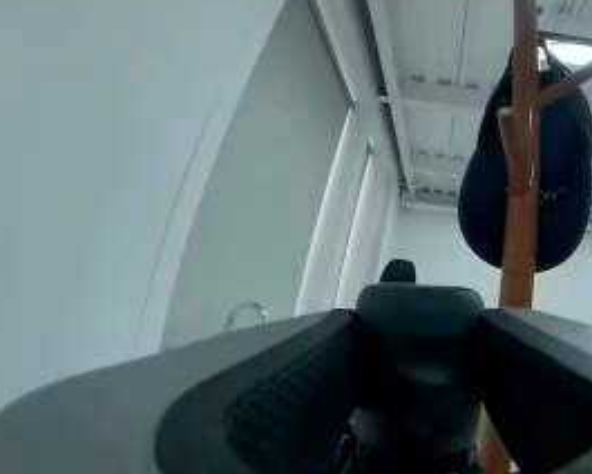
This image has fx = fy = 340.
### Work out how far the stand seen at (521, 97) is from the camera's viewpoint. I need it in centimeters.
28.9

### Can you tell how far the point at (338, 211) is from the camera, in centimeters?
275.0

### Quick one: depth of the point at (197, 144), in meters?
1.012

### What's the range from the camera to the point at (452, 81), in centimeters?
239.0

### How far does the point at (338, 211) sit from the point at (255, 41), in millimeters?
1793

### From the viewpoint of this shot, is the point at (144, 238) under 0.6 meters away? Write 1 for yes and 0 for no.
0

